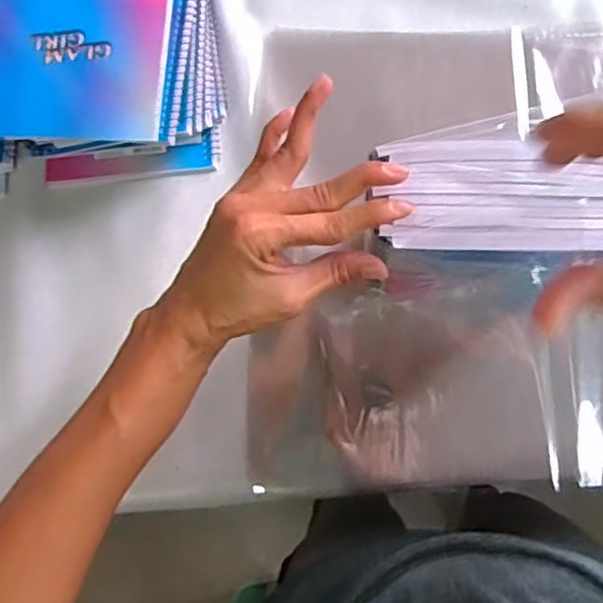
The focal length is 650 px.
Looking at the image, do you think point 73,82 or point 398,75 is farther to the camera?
point 398,75

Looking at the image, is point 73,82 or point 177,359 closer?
point 177,359

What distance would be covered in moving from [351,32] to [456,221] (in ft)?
1.01

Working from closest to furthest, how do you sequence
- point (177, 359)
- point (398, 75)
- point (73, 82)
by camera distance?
point (177, 359) < point (73, 82) < point (398, 75)

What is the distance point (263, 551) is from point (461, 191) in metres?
1.16

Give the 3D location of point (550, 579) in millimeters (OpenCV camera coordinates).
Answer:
(153, 163, 422)

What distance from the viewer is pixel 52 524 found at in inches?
13.74

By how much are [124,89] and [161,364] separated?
245mm

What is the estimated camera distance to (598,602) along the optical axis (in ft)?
1.33

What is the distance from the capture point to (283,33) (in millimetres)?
579

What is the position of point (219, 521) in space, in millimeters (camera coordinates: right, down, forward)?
(-144, 394, 1355)

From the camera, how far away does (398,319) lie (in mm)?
607

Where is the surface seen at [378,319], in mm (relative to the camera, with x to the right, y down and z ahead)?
(73, 12, 604)

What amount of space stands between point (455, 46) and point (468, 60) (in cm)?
1.9

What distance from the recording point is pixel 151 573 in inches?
55.14

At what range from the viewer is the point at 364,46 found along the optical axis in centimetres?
57.5

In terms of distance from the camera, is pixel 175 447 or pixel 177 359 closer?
pixel 177 359

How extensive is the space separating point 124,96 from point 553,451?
1.455 feet

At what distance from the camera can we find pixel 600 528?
1.44m

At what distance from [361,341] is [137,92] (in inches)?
11.31

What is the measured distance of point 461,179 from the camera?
357 mm

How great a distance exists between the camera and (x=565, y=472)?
0.54 metres

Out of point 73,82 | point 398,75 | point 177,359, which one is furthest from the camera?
point 398,75
